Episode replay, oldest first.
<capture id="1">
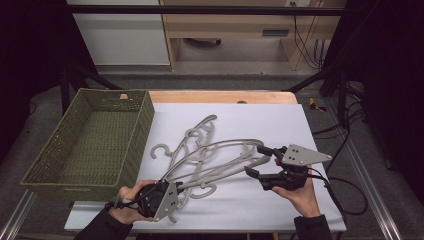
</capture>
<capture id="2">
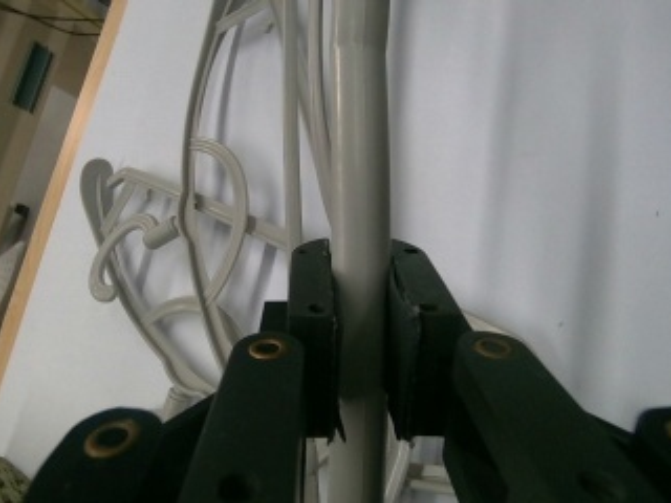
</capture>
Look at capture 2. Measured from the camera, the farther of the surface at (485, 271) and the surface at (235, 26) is the surface at (235, 26).
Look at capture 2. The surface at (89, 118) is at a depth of 17.7 inches.
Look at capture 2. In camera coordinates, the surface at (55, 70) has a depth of 56.4 inches.
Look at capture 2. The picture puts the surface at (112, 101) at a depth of 17.1 inches.
